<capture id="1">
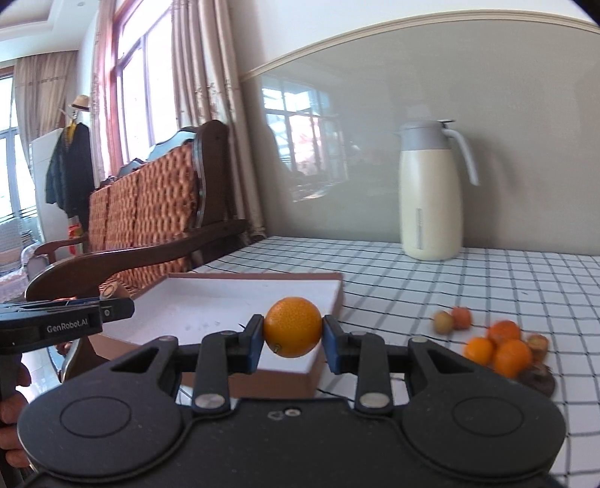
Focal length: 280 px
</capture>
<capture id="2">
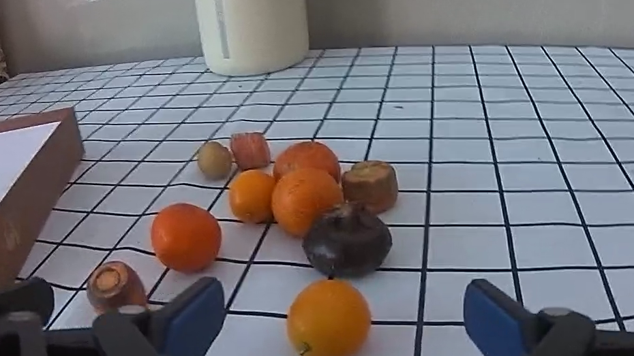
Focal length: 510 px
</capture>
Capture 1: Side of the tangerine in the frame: right.
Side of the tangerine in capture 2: left.
